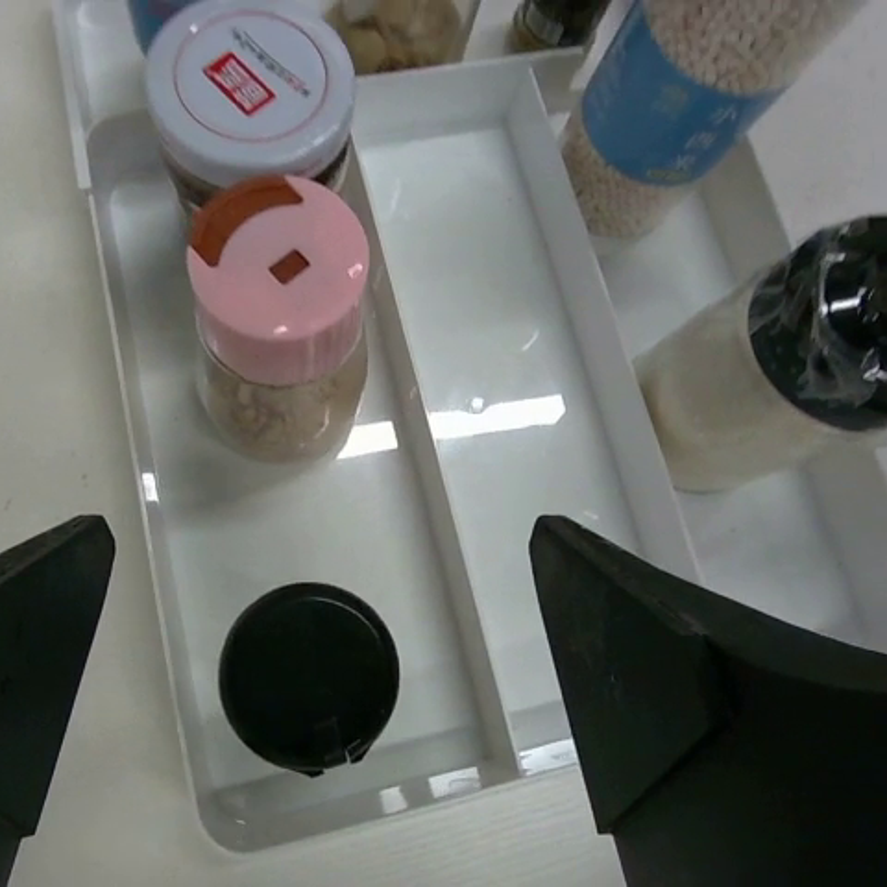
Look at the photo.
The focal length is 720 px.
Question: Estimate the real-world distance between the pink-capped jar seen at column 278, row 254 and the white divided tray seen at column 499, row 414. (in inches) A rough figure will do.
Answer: Around 6 in.

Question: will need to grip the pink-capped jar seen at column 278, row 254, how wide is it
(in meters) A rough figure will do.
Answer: That'd be about 0.04 m.

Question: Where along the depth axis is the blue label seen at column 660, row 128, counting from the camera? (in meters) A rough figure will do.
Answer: 0.25 m, roughly.

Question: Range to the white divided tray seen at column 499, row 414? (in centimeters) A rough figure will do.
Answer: Roughly 29 cm from the viewpoint.

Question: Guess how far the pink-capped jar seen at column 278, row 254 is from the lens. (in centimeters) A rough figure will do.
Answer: I'd estimate 18 cm.

